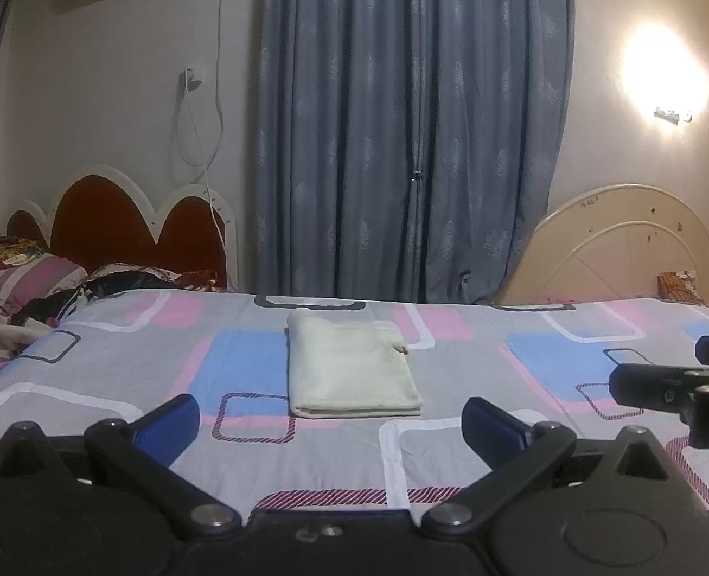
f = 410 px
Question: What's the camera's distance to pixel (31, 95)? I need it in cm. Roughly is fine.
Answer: Approx. 147 centimetres.

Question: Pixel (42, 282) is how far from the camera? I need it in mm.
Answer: Approx. 1274 millimetres.

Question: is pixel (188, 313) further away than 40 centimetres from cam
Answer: Yes.

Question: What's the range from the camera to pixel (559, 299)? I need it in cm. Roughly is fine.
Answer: Approx. 190 centimetres.

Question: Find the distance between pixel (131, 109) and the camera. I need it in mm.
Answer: Approx. 1579 millimetres.

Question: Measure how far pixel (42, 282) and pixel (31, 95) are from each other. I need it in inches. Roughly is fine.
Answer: Approx. 45 inches.

